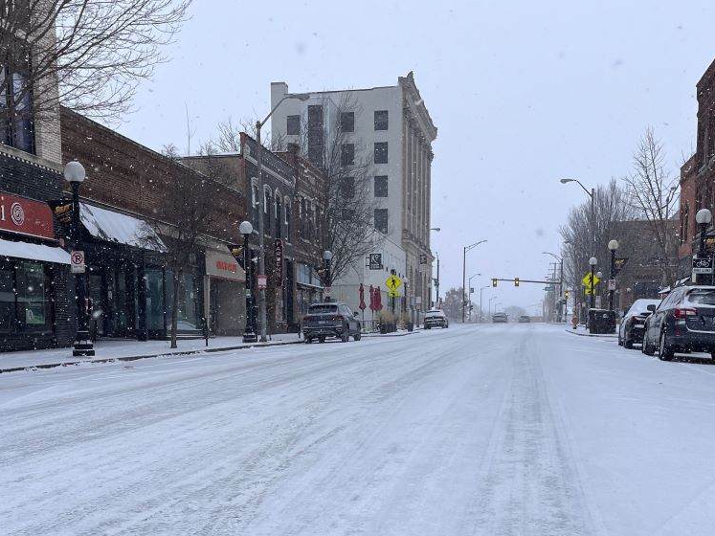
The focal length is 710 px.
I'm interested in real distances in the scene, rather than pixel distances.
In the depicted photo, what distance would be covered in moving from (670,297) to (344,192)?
91.5ft

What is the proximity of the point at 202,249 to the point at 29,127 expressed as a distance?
321 inches

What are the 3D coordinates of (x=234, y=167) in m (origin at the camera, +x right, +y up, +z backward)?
(-6.29, 5.15, -35.83)

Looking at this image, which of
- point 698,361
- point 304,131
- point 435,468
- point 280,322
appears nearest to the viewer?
point 435,468

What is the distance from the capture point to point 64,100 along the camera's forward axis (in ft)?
52.2

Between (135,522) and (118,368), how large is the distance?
11606mm

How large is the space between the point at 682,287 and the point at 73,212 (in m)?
15.0

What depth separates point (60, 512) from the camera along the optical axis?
11.9 feet

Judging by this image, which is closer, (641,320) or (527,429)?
(527,429)

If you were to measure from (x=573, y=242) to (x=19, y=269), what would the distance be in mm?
59467

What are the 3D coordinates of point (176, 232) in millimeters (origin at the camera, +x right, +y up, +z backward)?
(-6349, 1254, -24474)

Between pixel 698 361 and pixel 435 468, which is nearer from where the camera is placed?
pixel 435 468

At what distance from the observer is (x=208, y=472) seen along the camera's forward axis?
4520 mm

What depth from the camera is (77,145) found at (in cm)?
2328

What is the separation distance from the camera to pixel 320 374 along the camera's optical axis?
1135 centimetres

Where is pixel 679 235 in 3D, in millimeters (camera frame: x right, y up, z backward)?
(22488, 2239, -50229)

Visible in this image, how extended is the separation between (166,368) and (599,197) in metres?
61.5

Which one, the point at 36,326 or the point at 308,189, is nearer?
the point at 36,326

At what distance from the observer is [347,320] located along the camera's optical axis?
2936 cm

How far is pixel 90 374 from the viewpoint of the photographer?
12579 millimetres

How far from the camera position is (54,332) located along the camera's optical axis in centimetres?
2185

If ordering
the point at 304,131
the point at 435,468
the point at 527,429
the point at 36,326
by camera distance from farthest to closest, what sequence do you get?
the point at 304,131
the point at 36,326
the point at 527,429
the point at 435,468

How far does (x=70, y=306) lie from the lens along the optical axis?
2292cm
